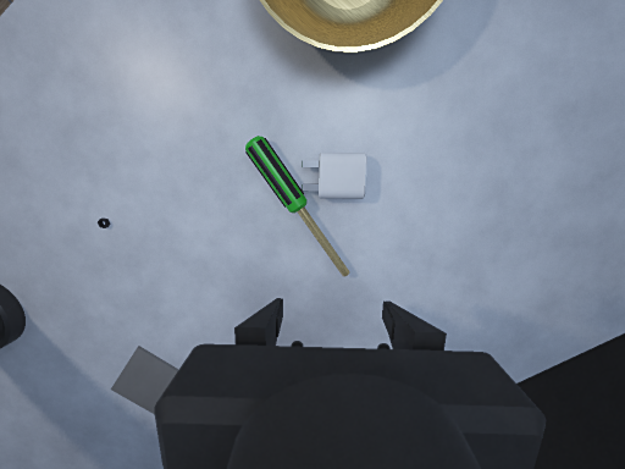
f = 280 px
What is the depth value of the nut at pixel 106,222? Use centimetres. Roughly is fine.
Roughly 29 centimetres
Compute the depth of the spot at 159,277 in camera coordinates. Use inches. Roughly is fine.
Roughly 12 inches
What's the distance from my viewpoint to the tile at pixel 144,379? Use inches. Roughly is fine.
Roughly 14 inches
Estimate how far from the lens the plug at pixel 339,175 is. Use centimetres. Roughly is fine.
Roughly 25 centimetres
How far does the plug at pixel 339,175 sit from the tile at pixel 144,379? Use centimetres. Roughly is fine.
Roughly 35 centimetres
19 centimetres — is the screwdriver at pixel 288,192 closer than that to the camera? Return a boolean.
False
